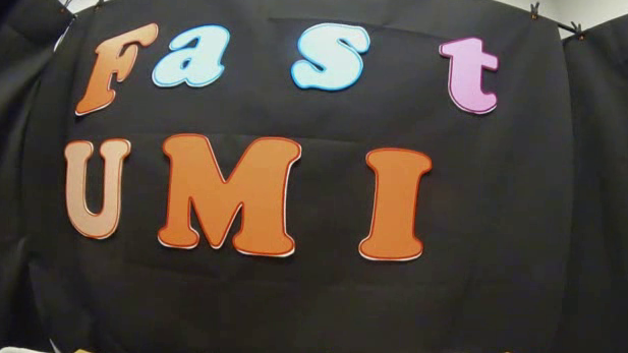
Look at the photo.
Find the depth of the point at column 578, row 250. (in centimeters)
68.6 centimeters
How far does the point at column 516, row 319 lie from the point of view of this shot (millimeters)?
709 millimeters
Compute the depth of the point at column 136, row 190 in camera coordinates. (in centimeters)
79.3 centimeters
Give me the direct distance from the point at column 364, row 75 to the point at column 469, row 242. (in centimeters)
56.0 centimeters
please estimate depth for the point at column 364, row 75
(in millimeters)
803 millimeters
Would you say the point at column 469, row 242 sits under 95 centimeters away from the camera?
yes
